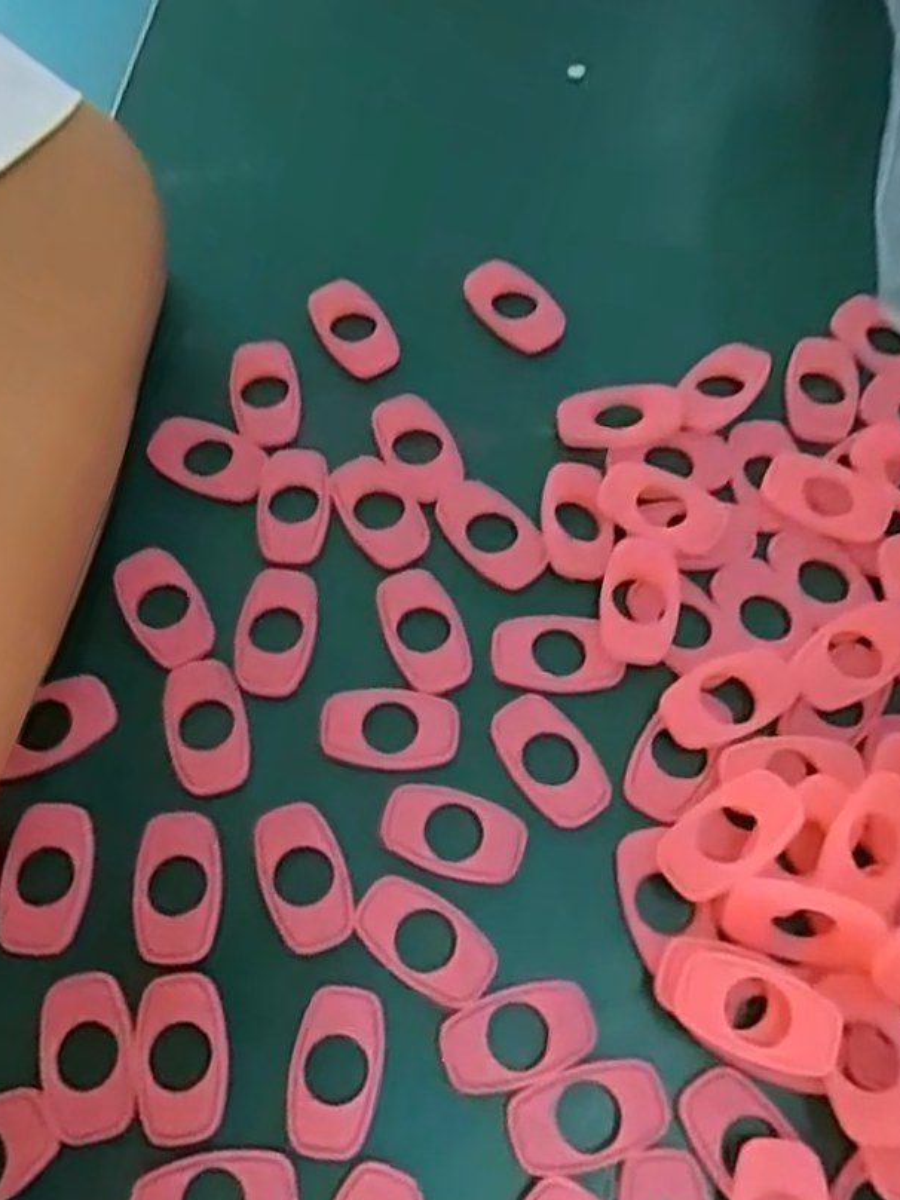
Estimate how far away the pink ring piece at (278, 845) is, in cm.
22.9
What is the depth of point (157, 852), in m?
0.23
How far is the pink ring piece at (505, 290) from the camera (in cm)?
29.4
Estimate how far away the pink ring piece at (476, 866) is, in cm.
23.3
